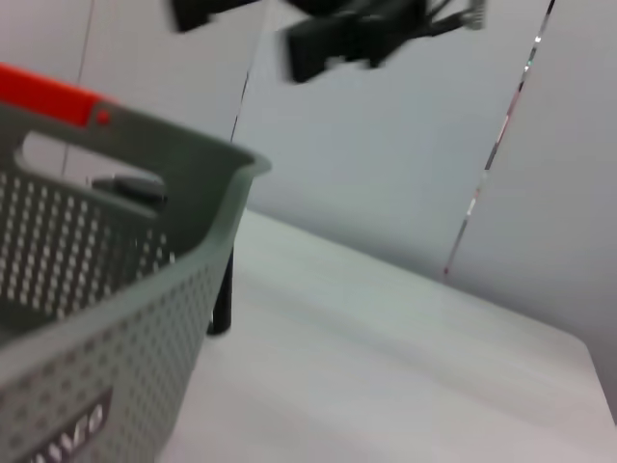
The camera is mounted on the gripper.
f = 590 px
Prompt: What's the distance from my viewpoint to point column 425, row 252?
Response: Around 34.8 inches

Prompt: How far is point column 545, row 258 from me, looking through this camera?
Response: Around 33.1 inches

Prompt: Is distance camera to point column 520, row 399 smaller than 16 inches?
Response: No

